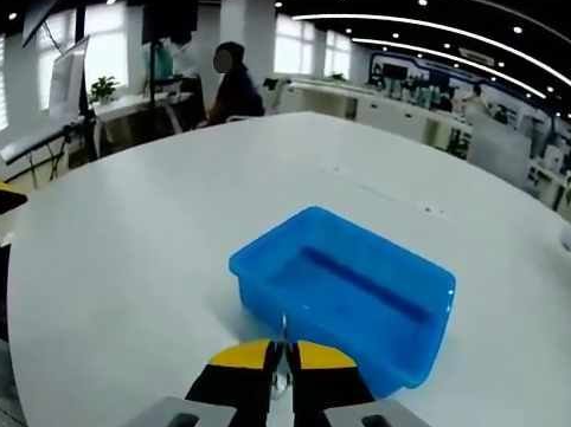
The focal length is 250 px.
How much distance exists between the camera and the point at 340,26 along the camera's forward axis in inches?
181.81

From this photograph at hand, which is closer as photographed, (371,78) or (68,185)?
(68,185)

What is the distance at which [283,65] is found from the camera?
4.68 meters

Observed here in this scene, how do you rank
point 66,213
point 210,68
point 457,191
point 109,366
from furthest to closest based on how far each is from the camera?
point 210,68 > point 457,191 > point 66,213 > point 109,366

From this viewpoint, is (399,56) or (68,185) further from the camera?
(399,56)

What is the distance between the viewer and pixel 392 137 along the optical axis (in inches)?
32.87

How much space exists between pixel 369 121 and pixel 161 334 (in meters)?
2.66

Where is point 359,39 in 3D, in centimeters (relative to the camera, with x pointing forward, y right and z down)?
(471.8, 177.4, -414.4)

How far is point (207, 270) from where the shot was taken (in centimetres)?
24.9

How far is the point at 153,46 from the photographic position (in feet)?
3.84

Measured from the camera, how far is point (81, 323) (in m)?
0.16

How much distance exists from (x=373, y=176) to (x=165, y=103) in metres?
1.84

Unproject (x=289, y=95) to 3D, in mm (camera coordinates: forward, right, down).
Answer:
(2816, 55, -1445)

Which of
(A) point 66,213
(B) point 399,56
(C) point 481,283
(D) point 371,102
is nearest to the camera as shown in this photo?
(C) point 481,283

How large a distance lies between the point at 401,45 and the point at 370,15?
53.12 inches

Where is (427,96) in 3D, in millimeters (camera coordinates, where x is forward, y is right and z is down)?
(3990, 2802, -2329)

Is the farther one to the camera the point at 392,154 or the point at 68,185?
the point at 392,154

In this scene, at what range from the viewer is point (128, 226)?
29.7 cm

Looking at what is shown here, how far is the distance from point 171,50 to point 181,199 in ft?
4.78

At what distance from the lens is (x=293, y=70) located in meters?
4.88

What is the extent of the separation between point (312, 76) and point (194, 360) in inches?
239.18

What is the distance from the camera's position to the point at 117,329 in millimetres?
171

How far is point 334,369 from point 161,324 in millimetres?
174
